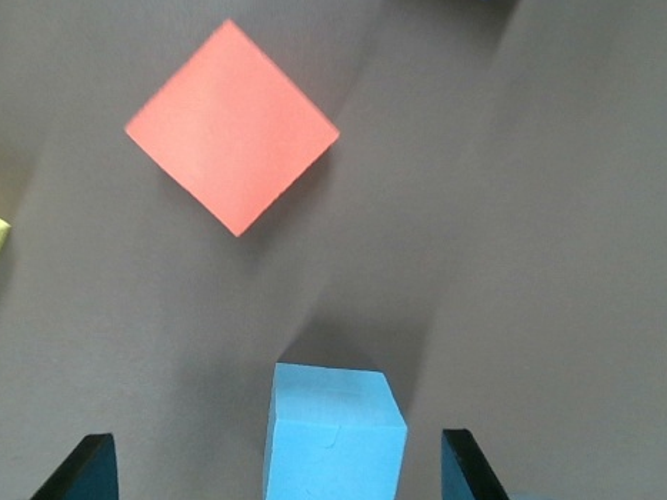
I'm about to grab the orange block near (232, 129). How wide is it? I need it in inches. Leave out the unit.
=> 2.3
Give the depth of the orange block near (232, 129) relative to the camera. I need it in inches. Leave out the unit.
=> 8.4
